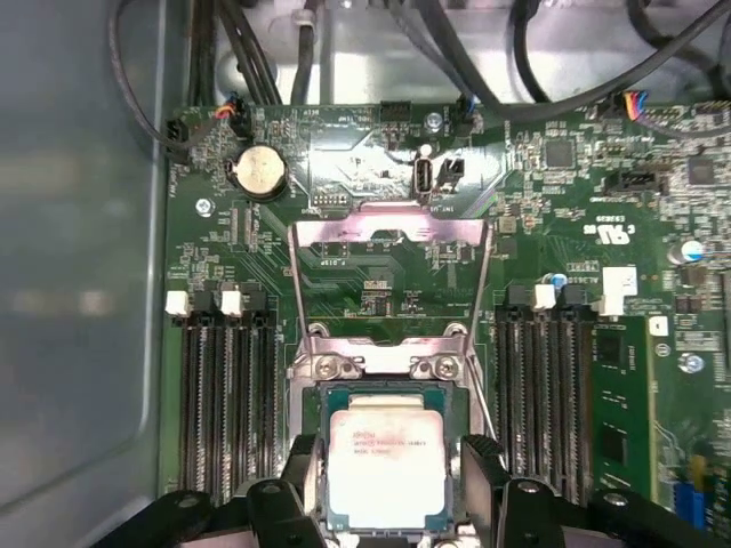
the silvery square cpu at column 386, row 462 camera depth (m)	0.169
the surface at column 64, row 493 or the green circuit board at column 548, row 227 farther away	green circuit board at column 548, row 227
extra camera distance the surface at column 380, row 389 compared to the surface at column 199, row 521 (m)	0.072
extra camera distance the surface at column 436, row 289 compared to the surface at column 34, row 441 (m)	0.064
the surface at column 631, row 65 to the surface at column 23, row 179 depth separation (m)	0.089
